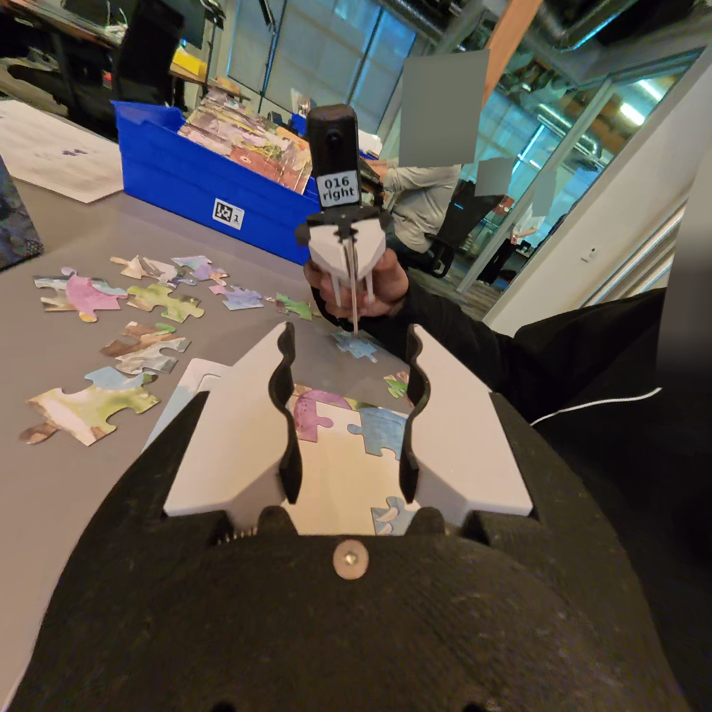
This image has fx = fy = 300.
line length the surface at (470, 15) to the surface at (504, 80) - 1.38 meters
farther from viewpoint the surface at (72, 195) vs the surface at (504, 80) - the surface at (504, 80)
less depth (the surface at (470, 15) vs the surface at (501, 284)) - the surface at (470, 15)
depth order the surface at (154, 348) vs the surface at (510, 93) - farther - the surface at (510, 93)
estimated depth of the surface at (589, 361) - 0.33 meters
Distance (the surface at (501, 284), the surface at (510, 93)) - 2.74 meters
